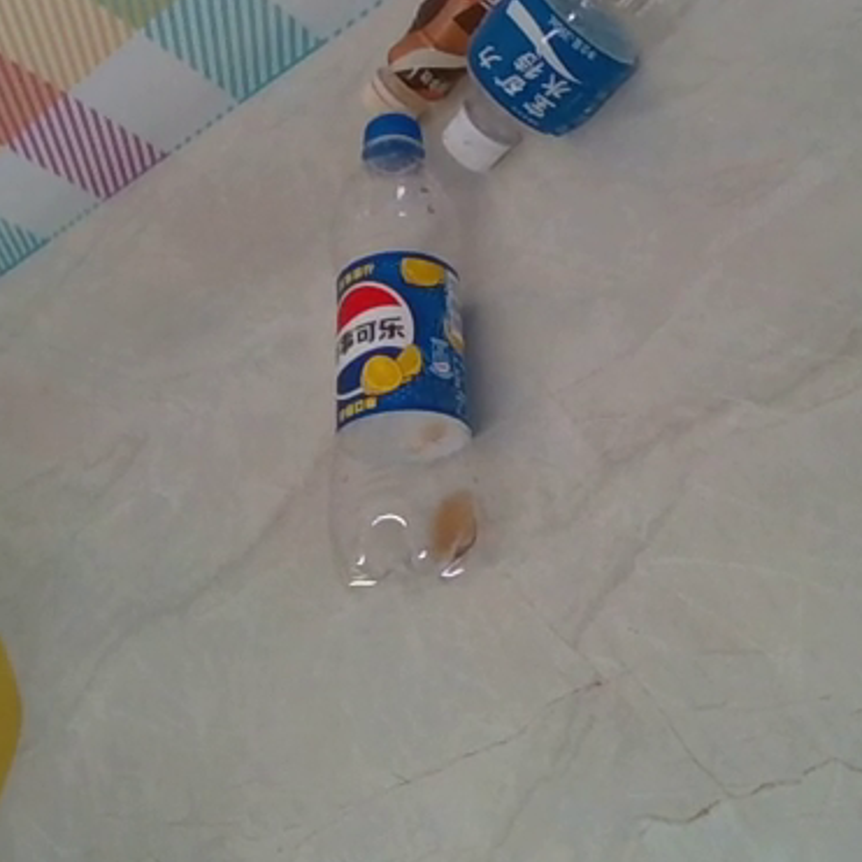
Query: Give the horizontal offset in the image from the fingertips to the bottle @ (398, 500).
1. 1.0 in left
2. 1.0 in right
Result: 1.
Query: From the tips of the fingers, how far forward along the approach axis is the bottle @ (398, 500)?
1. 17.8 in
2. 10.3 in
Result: 2.
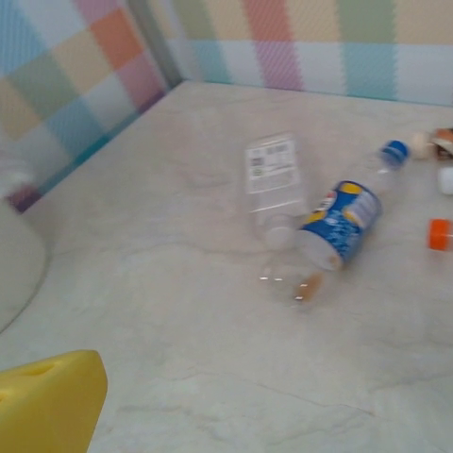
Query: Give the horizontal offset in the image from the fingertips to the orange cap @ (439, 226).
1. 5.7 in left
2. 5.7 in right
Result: 2.
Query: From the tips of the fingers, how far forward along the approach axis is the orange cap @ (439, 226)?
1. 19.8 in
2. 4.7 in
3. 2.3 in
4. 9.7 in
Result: 4.
